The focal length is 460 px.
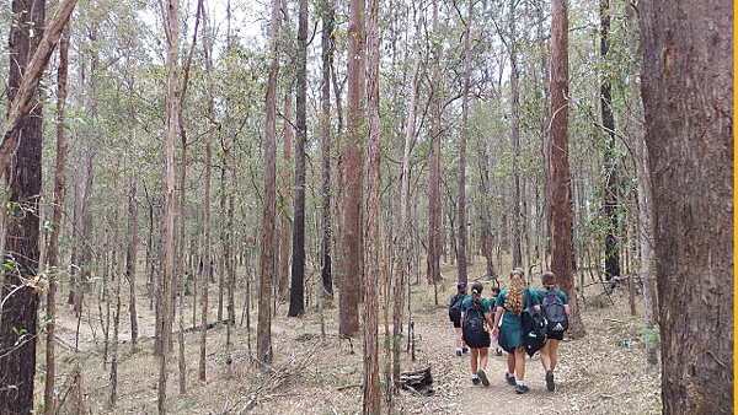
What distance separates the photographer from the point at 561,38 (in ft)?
31.2

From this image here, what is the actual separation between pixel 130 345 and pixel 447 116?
1261 cm

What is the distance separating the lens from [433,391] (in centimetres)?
731

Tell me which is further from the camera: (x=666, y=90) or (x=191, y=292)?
(x=191, y=292)

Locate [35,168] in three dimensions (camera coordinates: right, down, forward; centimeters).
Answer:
(-425, -49, 588)

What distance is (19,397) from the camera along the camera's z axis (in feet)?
18.5

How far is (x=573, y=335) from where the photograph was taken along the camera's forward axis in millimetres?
9359

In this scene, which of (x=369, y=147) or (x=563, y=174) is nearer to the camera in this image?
(x=369, y=147)

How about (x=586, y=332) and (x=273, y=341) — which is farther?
(x=273, y=341)

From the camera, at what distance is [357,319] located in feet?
36.0

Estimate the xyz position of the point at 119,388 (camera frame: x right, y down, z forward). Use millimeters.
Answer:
(-5620, 4094, 10438)

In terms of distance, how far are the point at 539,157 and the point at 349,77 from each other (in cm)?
788

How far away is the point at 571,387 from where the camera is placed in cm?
656

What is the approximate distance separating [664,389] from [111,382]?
9790mm

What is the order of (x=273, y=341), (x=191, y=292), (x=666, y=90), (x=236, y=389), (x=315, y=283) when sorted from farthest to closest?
1. (x=191, y=292)
2. (x=315, y=283)
3. (x=273, y=341)
4. (x=236, y=389)
5. (x=666, y=90)

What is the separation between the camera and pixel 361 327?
37.4 feet

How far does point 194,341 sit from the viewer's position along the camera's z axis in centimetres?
1455

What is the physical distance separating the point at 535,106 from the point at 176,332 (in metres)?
13.9

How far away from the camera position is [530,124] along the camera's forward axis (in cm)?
1362

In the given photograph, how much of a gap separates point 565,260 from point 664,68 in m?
7.56

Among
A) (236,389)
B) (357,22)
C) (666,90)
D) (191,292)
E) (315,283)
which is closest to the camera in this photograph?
(666,90)

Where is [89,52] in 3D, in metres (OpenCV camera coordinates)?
(-8.00, -4.45, 13.22)

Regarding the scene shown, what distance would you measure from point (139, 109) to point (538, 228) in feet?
43.3
